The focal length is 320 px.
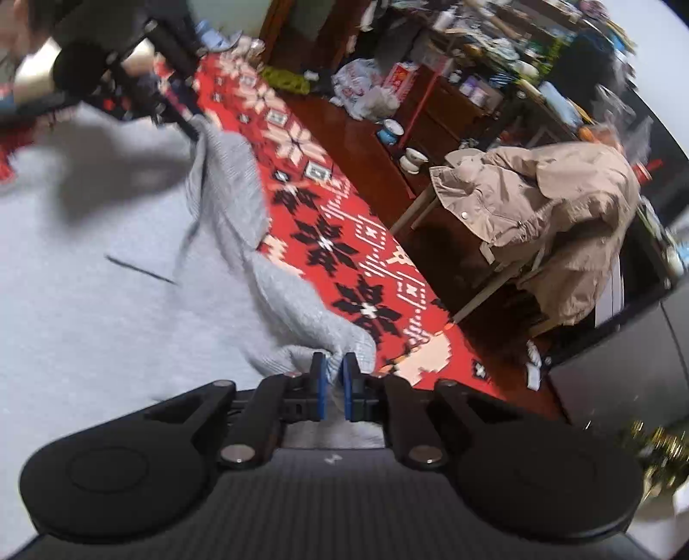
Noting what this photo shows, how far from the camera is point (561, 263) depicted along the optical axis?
0.640 metres

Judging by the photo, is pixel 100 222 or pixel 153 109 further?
pixel 100 222

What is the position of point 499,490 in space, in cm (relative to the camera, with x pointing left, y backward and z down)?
(-2.9, -4.1, 3.6)

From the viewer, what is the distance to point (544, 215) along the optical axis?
0.584 m

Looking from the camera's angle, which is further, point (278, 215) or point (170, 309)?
point (278, 215)

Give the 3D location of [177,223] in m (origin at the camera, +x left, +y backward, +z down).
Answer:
(0.138, -0.259, -0.053)

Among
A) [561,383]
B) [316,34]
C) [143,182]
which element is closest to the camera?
[143,182]

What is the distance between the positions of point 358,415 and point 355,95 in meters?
2.085

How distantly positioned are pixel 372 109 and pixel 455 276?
1.120 meters

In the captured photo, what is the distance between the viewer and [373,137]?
1.656m

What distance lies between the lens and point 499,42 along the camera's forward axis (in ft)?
3.624

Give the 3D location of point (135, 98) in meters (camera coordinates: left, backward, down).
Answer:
(0.146, -0.175, -0.137)

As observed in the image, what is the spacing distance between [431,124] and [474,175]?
921 millimetres

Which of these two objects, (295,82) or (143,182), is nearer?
(143,182)

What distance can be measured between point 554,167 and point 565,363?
2.921ft

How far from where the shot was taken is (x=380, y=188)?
1.390m

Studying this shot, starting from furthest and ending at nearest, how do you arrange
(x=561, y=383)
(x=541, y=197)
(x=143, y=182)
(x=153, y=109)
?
(x=561, y=383), (x=541, y=197), (x=143, y=182), (x=153, y=109)

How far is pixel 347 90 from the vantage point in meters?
1.775

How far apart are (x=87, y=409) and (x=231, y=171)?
23.4 centimetres

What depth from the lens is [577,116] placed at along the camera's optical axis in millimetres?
825

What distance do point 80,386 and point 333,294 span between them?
0.740 ft

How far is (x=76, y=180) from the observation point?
0.233 m

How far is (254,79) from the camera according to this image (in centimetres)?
47.9
